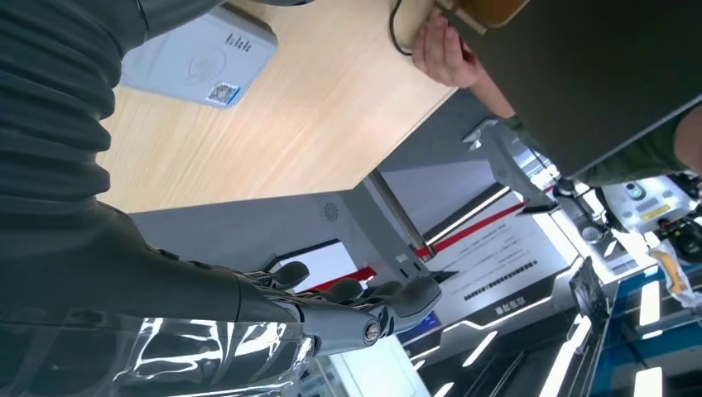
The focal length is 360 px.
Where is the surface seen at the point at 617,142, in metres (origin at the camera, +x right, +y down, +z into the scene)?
(0.168, -0.038, 0.221)

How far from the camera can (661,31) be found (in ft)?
0.67

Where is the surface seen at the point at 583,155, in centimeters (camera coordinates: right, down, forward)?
(15.6, -3.2, 23.7)

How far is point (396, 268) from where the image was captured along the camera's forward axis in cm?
149.0

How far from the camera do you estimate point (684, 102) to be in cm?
19.8

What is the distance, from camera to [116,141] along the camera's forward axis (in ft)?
1.06

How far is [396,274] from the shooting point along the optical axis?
58.21 inches

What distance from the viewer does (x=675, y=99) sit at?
0.20 metres

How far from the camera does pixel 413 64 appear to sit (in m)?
0.46

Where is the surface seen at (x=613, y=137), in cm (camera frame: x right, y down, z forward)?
(16.7, -4.1, 22.3)

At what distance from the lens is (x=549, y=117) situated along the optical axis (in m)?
0.25

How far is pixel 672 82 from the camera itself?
7.90 inches
